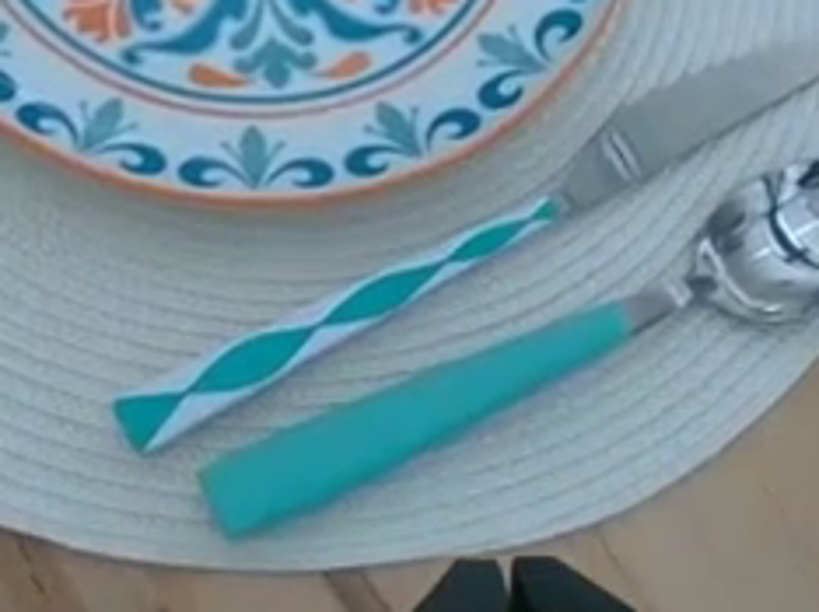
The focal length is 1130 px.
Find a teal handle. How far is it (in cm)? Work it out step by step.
Location: (327, 456)
Edges: (210, 507), (636, 327)
Size in the image = √((636 - 210)² + (507 - 327)²) = 462 px
Actual size ≈ 11.2 cm
Distance from the camera = focal length × actual size / size in the image = 1130 × 11.2 / 462 = 27.4 cm
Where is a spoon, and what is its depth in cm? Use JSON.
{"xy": [799, 239], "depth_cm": 27.1}
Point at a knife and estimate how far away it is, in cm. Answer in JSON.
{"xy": [708, 103], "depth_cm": 29.9}
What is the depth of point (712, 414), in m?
0.284
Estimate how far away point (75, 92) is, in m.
0.266
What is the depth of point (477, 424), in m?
0.273
